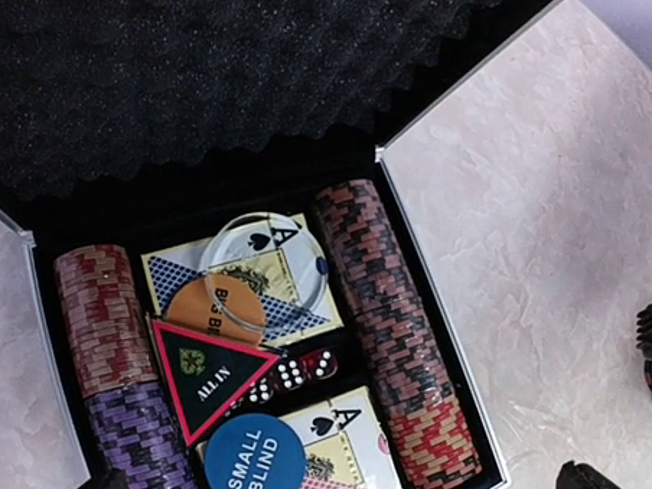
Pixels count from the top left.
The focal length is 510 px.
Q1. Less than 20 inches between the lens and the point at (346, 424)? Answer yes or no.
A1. yes

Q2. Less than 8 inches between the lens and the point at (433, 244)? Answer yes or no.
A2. no

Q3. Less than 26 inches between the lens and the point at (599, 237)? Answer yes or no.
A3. yes

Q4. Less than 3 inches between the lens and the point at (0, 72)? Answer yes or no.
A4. no

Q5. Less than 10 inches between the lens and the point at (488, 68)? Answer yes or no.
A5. no

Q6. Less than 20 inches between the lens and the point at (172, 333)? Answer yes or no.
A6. yes

